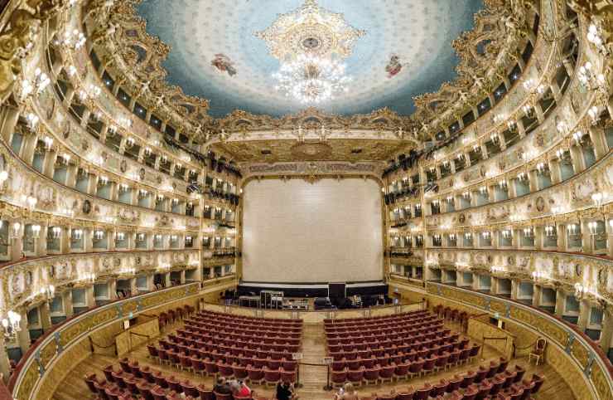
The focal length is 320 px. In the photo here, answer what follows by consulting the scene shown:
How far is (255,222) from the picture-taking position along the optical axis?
3088 centimetres

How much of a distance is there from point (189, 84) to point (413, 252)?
2101 centimetres

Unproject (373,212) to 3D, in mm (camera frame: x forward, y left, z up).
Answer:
(31141, -6519, -1255)

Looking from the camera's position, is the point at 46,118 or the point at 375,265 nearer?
the point at 46,118

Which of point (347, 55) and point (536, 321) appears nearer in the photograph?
point (536, 321)

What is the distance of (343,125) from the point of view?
81.7ft

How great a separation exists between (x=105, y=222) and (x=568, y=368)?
816 inches

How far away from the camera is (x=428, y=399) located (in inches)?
379

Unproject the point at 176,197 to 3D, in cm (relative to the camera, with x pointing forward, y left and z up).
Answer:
(2342, 959, 21)

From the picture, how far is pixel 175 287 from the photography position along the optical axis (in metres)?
21.9

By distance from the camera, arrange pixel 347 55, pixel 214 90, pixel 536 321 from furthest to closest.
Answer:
pixel 214 90 > pixel 347 55 > pixel 536 321

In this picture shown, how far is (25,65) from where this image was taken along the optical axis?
845 cm

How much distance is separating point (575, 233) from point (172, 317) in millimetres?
21377

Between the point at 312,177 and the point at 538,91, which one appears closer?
the point at 538,91

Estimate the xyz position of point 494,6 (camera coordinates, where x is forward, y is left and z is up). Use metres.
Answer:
(13.57, -7.99, 8.24)

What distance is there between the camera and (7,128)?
8961 mm

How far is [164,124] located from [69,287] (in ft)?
42.6

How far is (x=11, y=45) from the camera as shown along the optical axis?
5.25 metres

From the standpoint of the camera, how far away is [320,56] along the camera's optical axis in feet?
54.4

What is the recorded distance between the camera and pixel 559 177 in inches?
527

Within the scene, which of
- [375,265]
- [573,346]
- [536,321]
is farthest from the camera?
[375,265]

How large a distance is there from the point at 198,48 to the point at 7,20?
41.0ft

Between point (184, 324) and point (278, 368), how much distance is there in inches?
400
